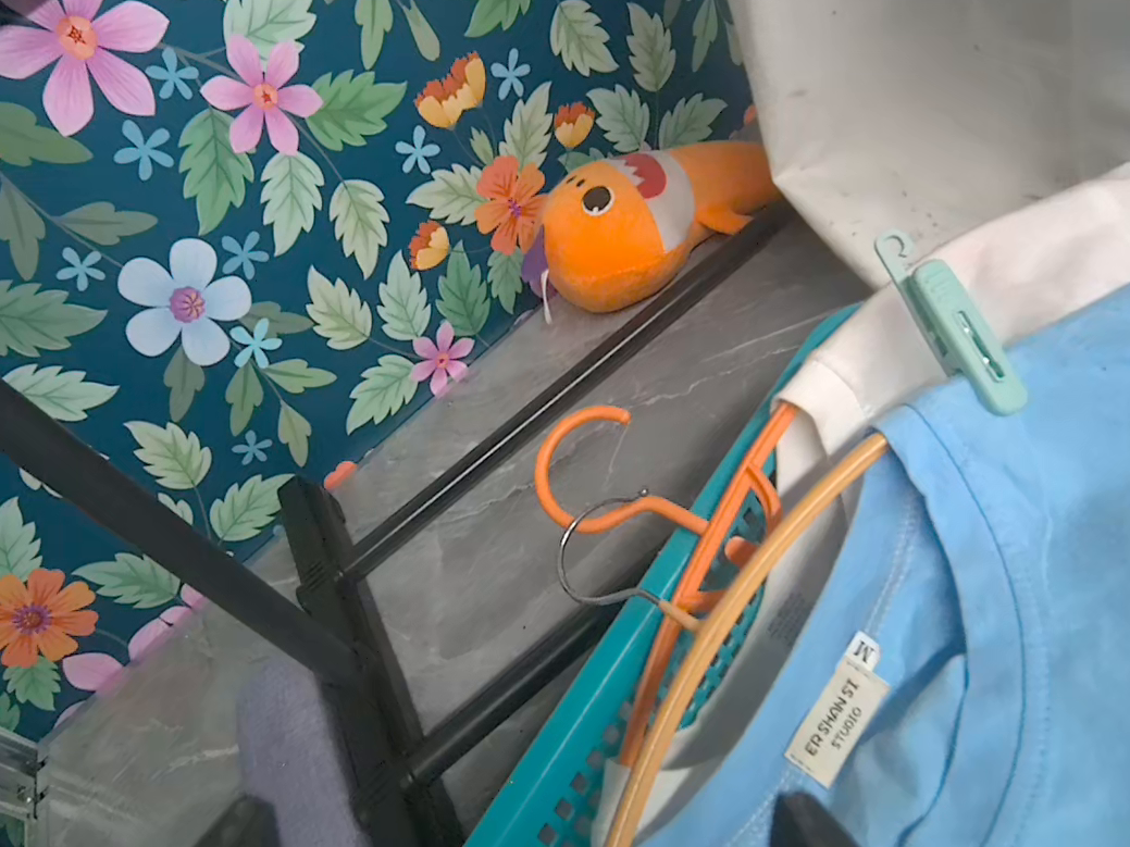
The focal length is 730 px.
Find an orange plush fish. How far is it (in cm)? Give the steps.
Pixel: (631, 210)
Opposite edges: (636, 153), (675, 273)
Size in the image = √((675 − 636)² + (273 − 153)²) = 126 px
Physical size ≈ 8.9 cm
Distance = focal length × physical size ÷ size in the image = 730 × 8.9 ÷ 126 = 51.6 cm
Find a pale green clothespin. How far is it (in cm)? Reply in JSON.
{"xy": [951, 319], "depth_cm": 26.6}
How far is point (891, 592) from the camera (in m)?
0.25
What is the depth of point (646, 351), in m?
0.55
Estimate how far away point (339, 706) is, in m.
0.43
